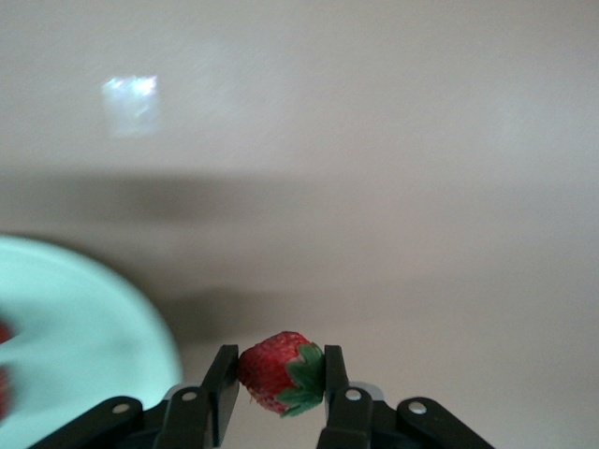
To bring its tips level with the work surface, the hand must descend 92 mm.
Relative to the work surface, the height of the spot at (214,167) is 0 mm.
